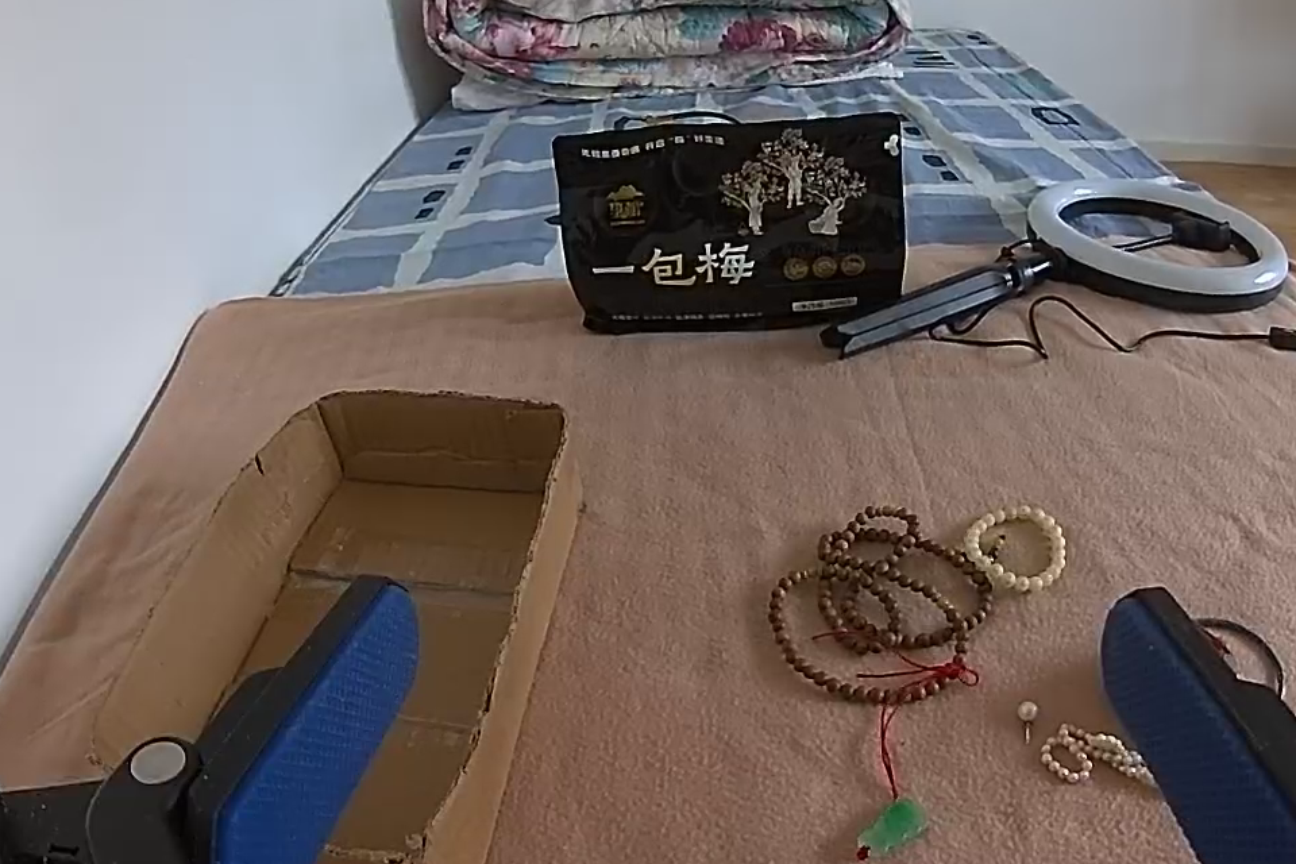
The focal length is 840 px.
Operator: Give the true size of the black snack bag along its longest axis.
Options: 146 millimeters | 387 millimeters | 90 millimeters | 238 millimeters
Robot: 238 millimeters
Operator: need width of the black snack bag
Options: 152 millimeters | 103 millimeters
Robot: 152 millimeters
